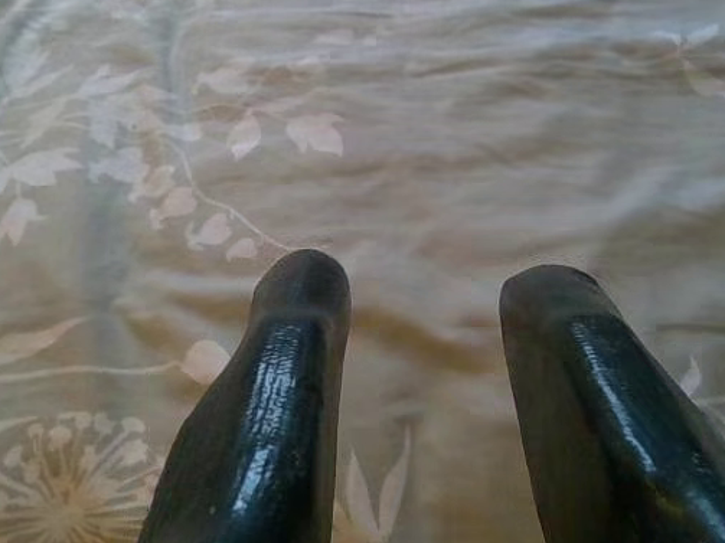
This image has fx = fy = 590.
what depth is pixel (430,110) at
Use inches. Tell me briefly.
=> 13.7 inches from the camera.
Between pixel (211,25) and pixel (270,376), how far is it? Use inches. Tell me briefly.
=> roughly 15.5 inches
What's the camera depth reading for pixel (525,216)? Use inches. Answer in a sentence.
=> The depth is 11.9 inches.
How far from the camera would you say pixel (211,25) is? Use inches. Tell me briefly.
=> Roughly 15.8 inches.
Looking at this photo, what's the depth of pixel (490,151)? Use inches. Tell me briefly.
=> Around 12.9 inches.
Please identify which of pixel (199,218) and pixel (270,376) is nearest the camera. Tell me briefly.
=> Going with pixel (270,376).
Camera distance of pixel (72,336)? Use inches. Answer in a sentence.
=> I'd estimate 11.1 inches.
